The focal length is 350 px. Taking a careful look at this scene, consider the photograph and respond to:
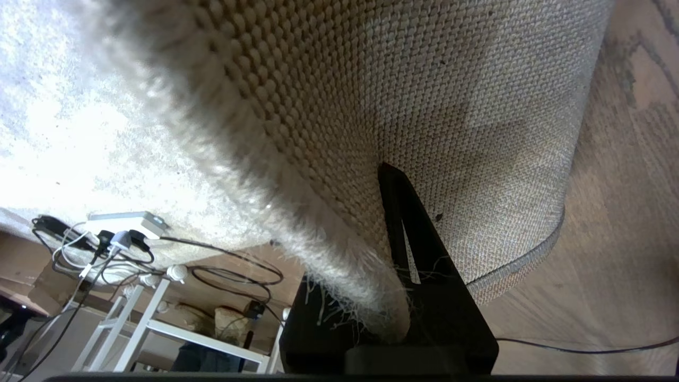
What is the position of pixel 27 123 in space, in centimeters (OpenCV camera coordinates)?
(-64.4, -14.5, 70.4)

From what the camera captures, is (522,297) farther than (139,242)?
No

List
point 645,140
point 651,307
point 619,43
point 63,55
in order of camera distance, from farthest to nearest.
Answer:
point 651,307 > point 63,55 > point 645,140 > point 619,43

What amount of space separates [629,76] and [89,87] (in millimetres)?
659

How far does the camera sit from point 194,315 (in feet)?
6.989

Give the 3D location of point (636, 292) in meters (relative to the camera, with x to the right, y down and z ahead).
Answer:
(0.484, 0.160, 0.557)

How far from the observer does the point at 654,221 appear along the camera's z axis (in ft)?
1.320

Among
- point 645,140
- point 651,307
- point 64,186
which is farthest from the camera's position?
point 64,186

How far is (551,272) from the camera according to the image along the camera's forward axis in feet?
1.864

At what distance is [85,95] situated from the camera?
545 mm

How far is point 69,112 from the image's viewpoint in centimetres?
61.3

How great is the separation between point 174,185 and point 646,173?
0.755 meters

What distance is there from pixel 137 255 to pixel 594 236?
3.701 ft

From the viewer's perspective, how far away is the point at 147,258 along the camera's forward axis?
3.409ft

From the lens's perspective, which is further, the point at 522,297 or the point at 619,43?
the point at 522,297

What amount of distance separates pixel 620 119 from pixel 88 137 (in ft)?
2.681

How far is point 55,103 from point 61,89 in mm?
74

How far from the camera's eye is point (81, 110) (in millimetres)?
593

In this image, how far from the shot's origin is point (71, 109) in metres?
0.603

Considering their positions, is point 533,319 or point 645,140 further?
point 533,319

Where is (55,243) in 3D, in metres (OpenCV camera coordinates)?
(-1.240, 0.216, 1.486)

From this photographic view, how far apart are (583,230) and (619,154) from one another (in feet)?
0.528

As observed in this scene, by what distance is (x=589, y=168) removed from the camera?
0.347 m
